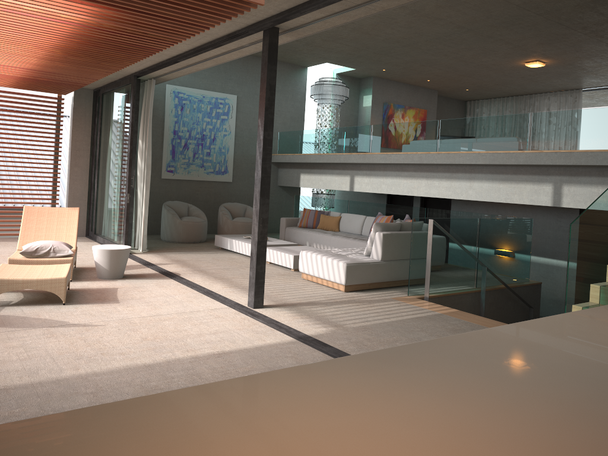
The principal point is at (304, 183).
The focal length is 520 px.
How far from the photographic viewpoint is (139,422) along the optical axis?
97 centimetres

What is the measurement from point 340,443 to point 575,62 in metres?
12.6

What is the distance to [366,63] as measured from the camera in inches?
505

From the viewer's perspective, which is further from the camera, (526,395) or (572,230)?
(572,230)

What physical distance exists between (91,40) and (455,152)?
5.58 metres

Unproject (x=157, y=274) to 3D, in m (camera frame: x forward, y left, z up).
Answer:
(7.14, 2.00, -1.23)

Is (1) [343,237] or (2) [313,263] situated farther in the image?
(1) [343,237]

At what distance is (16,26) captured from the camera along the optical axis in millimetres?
5358

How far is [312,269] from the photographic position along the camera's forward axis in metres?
7.01

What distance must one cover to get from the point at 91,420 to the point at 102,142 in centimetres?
967

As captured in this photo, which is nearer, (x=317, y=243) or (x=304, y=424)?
(x=304, y=424)

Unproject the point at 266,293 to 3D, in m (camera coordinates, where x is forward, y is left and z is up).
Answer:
(6.22, 0.45, -1.30)

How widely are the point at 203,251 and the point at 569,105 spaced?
36.2 feet

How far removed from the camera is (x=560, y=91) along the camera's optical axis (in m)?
14.8

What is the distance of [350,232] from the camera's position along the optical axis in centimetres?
1012

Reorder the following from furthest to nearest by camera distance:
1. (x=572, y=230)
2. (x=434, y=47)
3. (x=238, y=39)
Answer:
(x=434, y=47) → (x=238, y=39) → (x=572, y=230)

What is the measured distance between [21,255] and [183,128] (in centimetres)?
590

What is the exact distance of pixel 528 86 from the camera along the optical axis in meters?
14.5

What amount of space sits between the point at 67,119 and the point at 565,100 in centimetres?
1588

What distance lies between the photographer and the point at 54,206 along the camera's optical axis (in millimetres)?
10289

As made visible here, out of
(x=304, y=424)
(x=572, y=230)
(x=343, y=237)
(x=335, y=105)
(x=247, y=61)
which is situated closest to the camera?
(x=304, y=424)

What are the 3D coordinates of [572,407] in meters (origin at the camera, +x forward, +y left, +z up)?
(1.15, -0.59, -0.49)

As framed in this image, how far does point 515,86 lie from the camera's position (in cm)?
1451
